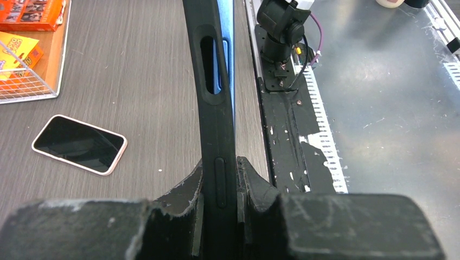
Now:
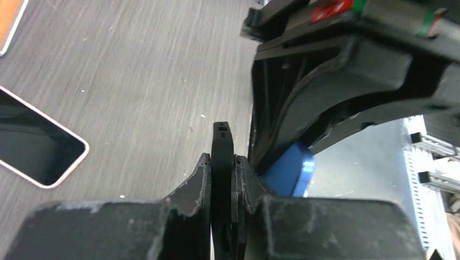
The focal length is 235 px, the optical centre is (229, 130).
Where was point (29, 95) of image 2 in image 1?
[80, 116]
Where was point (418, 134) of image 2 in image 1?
[455, 40]
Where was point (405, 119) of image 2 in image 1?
[435, 32]
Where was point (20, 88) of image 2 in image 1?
[73, 113]
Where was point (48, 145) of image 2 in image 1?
[98, 145]
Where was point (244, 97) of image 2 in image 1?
[244, 67]
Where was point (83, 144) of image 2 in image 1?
[122, 138]
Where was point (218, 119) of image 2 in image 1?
hidden
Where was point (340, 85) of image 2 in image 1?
moved
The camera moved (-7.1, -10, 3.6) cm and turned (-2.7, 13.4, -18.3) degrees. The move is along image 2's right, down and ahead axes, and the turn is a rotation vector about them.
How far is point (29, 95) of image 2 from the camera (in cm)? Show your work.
Match in image 1: (80, 116)
Lens distortion: small
Corrected for the turn = (80, 116) rotated by (2.7, -13.4, 18.3) degrees = (4, 35)
Shift in y = 35 − 95 = -60 px
Pixels from centre = 35 − 130 = -95 px
Depth = (focal length × move down − pixels from centre × move ahead) / shift = (235 × (-10) − (-95) × 3.6) / (-60) = (-2350 − (-342)) / (-60) = -2008 / (-60) = 33.5 cm
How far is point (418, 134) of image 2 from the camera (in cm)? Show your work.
Match in image 1: (455, 40)
Lens distortion: small
Corrected for the turn = (455, 40) rotated by (2.7, -13.4, 18.3) degrees = (384, 100)
Shift in x = 384 − 418 = -34 px
Pixels from centre = 384 − 229 = 155 px
Depth = (focal length × move right − pixels from centre × move ahead) / shift = (235 × (-7.1) − 155 × 3.6) / (-34) = (-1668.5 − 558) / (-34) = -2226.5 / (-34) = 65.5 cm
